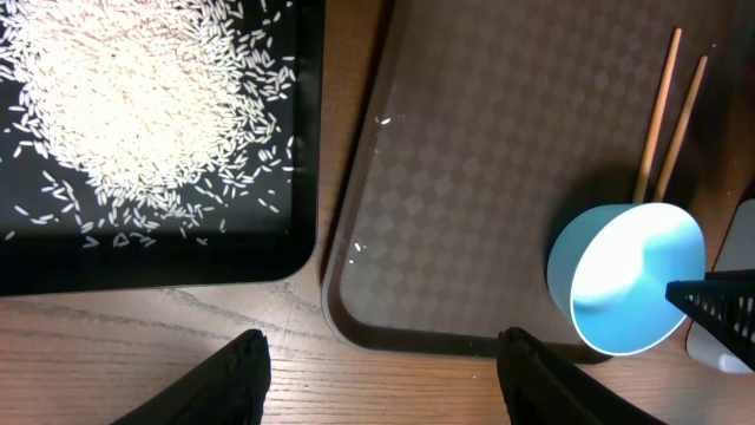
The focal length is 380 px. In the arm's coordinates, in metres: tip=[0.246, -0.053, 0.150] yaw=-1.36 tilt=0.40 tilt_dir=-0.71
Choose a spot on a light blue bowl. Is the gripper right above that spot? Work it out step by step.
Light blue bowl: pixel (630, 247)
Spot straight below the gripper: (299, 218)
Error right in the image ≈ 0.276 m
Error up in the image ≈ -0.043 m
Image right, in the arm's axes = (cos(yaw), sin(yaw)) = (cos(-1.36), sin(-1.36)) = (0.209, -0.978)
Image up, in the arm's axes = (-sin(yaw), cos(yaw)) = (0.978, 0.209)
Move = error right · image right + error up · image up = 0.276 · (0.209, -0.978) + (-0.043) · (0.978, 0.209) = (0.016, -0.279) m
Target = tip + move = (0.246, -0.053) + (0.016, -0.279) = (0.262, -0.332) m
Length of the move = √(0.016² + (-0.279)²) = 0.279 m
Lined up (within 0.02 m)? 0.279 ≥ 0.02, so no
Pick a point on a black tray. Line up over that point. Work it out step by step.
Black tray: pixel (263, 248)
Spot straight below the gripper: (299, 218)
Error right in the image ≈ -0.022 m
Error up in the image ≈ -0.021 m
Image right, in the arm's axes = (cos(yaw), sin(yaw)) = (cos(-1.36), sin(-1.36)) = (0.209, -0.978)
Image up, in the arm's axes = (-sin(yaw), cos(yaw)) = (0.978, 0.209)
Move = error right · image right + error up · image up = -0.022 · (0.209, -0.978) + (-0.021) · (0.978, 0.209) = (-0.025, 0.017) m
Target = tip + move = (0.246, -0.053) + (-0.025, 0.017) = (0.221, -0.036) m
Length of the move = √((-0.025)² + 0.017²) = 0.030 m
Lined up already (within 0.02 m)? 0.030 ≥ 0.02, so no
